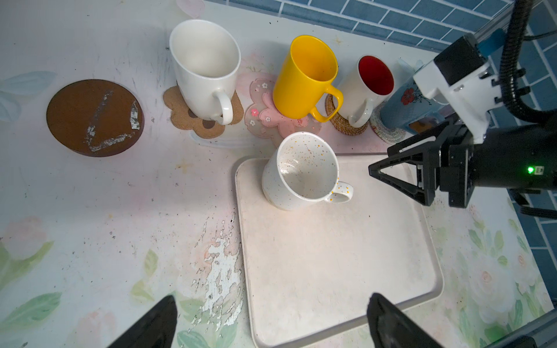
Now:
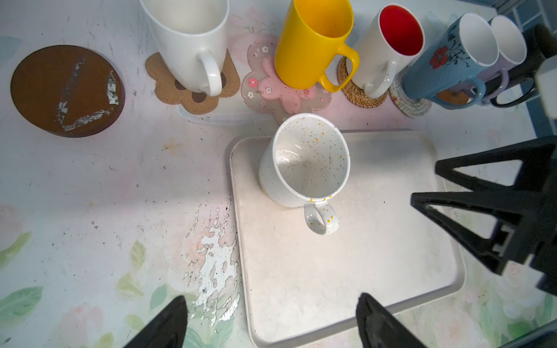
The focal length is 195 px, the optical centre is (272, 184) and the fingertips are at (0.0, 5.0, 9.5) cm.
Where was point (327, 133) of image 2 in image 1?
[320, 148]
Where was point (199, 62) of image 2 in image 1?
[215, 98]
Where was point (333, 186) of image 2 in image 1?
[326, 190]
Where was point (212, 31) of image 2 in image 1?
[227, 76]
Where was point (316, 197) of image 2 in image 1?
[313, 198]
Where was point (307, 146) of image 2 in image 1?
[303, 160]
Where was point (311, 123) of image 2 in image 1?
[307, 139]
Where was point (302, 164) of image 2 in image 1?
[299, 175]
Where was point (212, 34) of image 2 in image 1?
[228, 77]
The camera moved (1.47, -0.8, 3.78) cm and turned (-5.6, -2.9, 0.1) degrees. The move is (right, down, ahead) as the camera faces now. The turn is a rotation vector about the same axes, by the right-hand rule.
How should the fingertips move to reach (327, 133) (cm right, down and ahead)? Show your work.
Same point in image 1: (320, 148)
Lens distortion: small
Corrected for the turn = (320, 148) rotated by (5.6, 2.9, -0.1) degrees = (332, 127)
Parallax in y = 127 - 133 = -6 px, too small to triangulate
Depth ≈ 23.4 cm
Right of the camera ≈ 6.5 cm
Down from the camera ≈ -5.7 cm
Offset = (right, down, depth) - fingertips = (6.5, -5.7, 23.4) - (0.0, 5.0, 9.5) = (6.5, -10.7, 13.9) cm
Between the fingers? no
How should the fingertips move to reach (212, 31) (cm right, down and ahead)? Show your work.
Same point in image 1: (227, 76)
Lens distortion: small
Corrected for the turn = (227, 76) rotated by (5.6, 2.9, -0.1) degrees = (235, 51)
Parallax in x = 235 - 212 = 23 px
Pixels from centre = 235 - 272 = -37 px
Depth = (focal length · move right - pixels from centre · move ahead) / parallax = (195 · 1.47 - (-37) · 3.78) / 23 = (286.65 - (-139.86)) / 23 = 426.51 / 23 = 18.5 cm
Right of the camera ≈ -5.8 cm
Down from the camera ≈ -13.6 cm
Offset = (right, down, depth) - fingertips = (-5.8, -13.6, 18.5) - (0.0, 5.0, 9.5) = (-5.8, -18.6, 9.0) cm
Between the fingers? no
